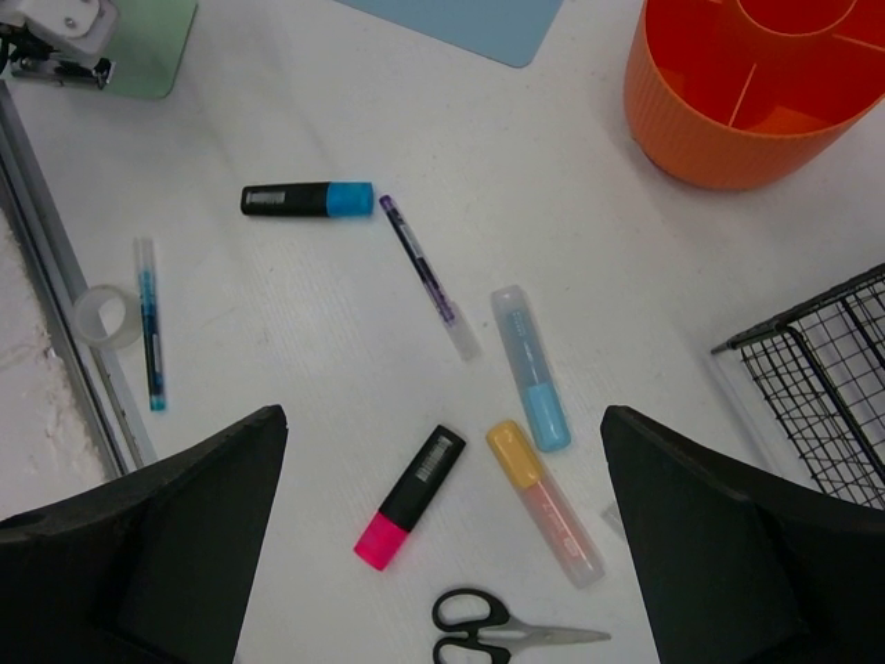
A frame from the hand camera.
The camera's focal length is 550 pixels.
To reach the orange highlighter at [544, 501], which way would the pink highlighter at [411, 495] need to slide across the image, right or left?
right

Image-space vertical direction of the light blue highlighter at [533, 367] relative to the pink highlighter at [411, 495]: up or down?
up

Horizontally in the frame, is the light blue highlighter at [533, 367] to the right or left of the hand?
right

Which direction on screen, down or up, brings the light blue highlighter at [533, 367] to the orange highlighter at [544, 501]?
down

